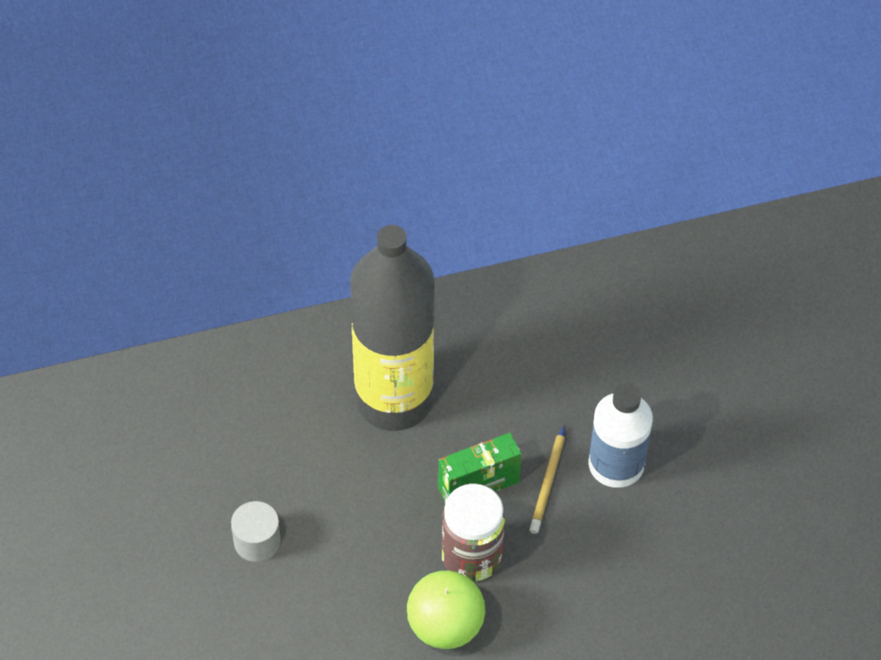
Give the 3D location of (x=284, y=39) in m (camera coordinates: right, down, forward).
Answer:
(-0.268, -0.499, 3.674)

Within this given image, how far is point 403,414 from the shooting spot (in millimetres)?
2376

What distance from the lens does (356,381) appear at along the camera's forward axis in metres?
2.369

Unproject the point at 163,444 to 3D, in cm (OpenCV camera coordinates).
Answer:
(-31.0, 12.8, 239.0)

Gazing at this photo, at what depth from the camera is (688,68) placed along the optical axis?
11.964 feet

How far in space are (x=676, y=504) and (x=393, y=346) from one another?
0.368 metres

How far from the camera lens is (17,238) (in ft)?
11.271

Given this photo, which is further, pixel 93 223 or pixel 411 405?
pixel 93 223

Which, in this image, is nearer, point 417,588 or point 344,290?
point 417,588

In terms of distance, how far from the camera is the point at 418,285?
7.240 feet

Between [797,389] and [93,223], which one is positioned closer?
[797,389]

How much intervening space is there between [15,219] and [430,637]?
150.2cm

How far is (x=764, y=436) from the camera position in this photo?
2404 mm

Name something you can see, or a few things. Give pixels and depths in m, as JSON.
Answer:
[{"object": "bottle", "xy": [392, 333], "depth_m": 2.236}]

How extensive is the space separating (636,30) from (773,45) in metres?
0.238

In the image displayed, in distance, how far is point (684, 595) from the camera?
229.2 centimetres

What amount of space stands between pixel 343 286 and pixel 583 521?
1.128 meters

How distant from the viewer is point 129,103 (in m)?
3.592
